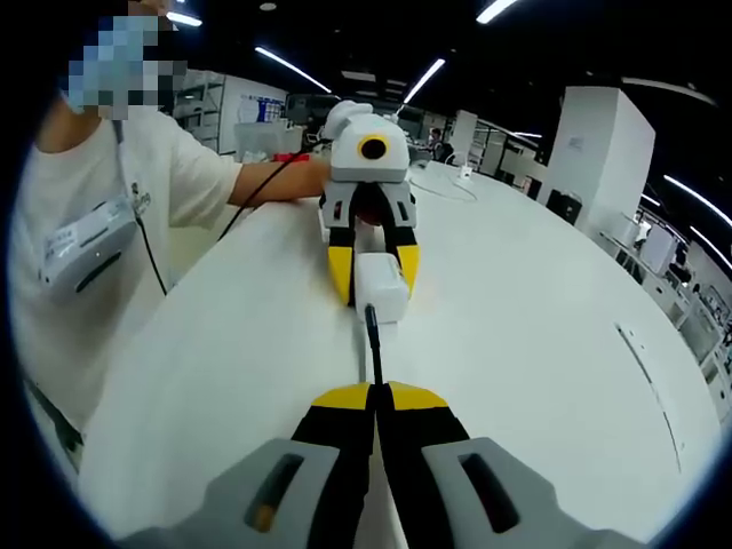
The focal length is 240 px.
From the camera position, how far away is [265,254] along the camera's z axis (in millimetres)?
230

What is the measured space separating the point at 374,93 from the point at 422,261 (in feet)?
22.812

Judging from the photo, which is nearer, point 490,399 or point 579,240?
point 490,399

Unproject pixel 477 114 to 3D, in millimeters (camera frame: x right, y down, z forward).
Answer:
(2517, -4253, 4837)

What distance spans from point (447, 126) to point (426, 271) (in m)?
6.732

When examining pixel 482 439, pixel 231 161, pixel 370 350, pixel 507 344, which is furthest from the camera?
pixel 231 161

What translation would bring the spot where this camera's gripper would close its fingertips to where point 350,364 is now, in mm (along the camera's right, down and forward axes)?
(-30, -1, 19)

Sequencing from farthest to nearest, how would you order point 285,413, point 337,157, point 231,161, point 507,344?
point 231,161, point 337,157, point 507,344, point 285,413

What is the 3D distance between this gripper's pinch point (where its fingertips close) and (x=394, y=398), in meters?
0.036

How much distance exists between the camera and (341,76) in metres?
4.491

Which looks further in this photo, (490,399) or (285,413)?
(490,399)

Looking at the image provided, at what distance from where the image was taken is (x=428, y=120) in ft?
17.650

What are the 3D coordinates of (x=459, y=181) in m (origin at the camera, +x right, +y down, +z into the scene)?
(0.328, -0.406, 0.911)

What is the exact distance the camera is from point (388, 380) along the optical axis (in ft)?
0.465

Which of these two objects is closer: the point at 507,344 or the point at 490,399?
the point at 490,399

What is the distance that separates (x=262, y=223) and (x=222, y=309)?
16.5 cm

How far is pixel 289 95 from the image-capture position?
487.3 cm

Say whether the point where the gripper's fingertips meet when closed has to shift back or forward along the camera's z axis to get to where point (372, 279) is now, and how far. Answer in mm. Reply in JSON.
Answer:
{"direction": "forward", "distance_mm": 42}

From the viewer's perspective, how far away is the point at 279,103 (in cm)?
494.7

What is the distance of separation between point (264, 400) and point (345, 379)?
5.1 centimetres

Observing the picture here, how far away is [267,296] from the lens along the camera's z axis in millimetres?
181

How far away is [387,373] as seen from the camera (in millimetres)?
146

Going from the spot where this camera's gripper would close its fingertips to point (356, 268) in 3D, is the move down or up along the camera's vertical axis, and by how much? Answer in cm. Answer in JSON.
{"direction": "up", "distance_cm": 6.3}

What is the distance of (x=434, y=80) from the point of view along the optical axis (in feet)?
12.900

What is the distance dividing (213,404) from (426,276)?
0.221 meters

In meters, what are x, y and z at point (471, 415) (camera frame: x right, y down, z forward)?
(0.057, 0.085, 0.126)

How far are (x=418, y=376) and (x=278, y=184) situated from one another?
1.105 ft
